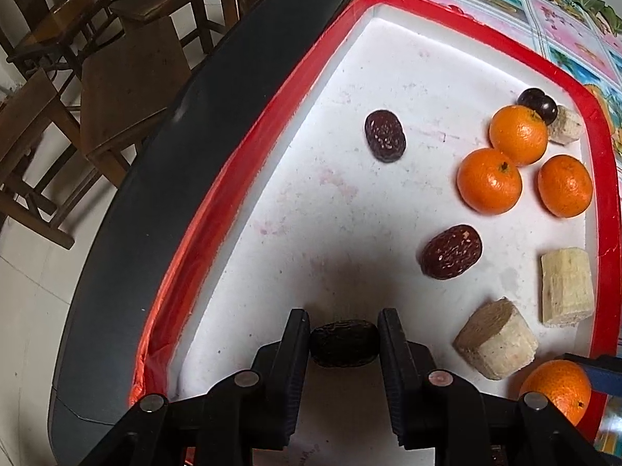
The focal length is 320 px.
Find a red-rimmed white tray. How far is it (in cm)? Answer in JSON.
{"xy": [319, 227], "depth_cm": 14.6}
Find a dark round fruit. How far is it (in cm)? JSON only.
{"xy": [351, 341], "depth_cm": 11.5}
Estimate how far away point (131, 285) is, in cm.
12.8
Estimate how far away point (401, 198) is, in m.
0.155
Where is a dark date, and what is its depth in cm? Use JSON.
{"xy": [454, 250], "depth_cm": 13.1}
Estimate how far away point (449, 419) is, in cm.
6.2
